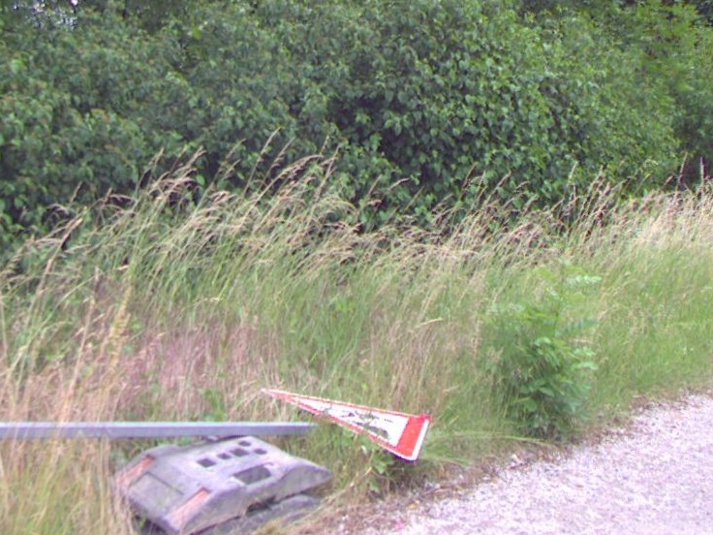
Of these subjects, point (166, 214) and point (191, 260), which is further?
point (166, 214)

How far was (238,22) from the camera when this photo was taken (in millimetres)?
6173

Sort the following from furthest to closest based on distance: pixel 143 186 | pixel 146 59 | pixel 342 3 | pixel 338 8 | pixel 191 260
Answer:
pixel 342 3
pixel 338 8
pixel 146 59
pixel 143 186
pixel 191 260

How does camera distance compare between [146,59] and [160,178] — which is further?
[146,59]

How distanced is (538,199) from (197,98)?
3.33m

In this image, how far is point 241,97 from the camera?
604cm

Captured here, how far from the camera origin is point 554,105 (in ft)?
27.1

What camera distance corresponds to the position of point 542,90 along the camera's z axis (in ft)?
25.3

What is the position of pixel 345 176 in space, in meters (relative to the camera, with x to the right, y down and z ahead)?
(-0.08, -0.55, 6.12)

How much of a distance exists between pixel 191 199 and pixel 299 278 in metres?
0.91

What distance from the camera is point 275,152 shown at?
6.27 metres

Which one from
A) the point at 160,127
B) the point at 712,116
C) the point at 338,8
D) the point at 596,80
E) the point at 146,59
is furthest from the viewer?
the point at 712,116

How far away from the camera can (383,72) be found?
22.2ft

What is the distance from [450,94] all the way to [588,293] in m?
1.74

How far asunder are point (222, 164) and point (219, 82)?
1.72ft

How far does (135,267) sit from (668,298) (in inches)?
135

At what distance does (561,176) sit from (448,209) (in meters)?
1.36

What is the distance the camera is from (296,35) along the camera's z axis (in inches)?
272

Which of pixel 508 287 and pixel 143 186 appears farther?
pixel 508 287

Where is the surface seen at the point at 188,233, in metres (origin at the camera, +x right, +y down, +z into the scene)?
(-1.02, -0.19, 5.76)

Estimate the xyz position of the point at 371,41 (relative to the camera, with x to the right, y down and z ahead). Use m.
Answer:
(0.10, -1.54, 6.80)

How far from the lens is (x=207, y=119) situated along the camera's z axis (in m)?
6.07

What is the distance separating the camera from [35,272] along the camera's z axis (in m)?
4.50
